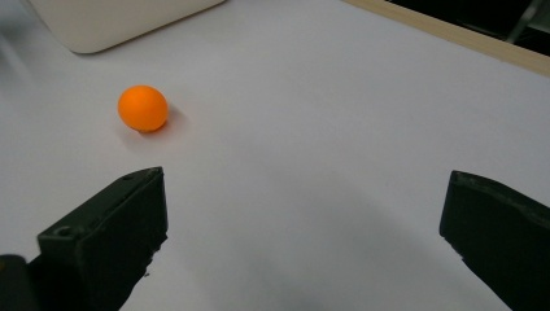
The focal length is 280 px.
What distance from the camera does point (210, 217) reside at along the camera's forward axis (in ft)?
0.658

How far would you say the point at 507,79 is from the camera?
11.44 inches

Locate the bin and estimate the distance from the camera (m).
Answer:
(117, 22), 0.322 m

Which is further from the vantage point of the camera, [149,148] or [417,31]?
[417,31]

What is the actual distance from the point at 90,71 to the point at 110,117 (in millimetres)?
90

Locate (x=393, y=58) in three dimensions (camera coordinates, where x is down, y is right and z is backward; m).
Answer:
(-0.109, 0.135, -0.318)

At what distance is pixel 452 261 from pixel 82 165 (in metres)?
0.283

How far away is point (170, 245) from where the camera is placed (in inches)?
7.41

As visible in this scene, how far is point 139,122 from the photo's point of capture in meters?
0.232

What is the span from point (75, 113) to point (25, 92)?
0.076m

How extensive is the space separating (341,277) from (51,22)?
37.0 cm

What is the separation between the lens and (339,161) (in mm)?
229

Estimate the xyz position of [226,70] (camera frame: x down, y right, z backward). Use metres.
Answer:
(-0.093, -0.053, -0.309)

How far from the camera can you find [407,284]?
0.558ft

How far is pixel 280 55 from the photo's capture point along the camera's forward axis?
1.071 feet

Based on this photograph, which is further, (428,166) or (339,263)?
(428,166)

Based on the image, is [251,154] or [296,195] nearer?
[296,195]

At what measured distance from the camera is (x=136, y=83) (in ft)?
0.979
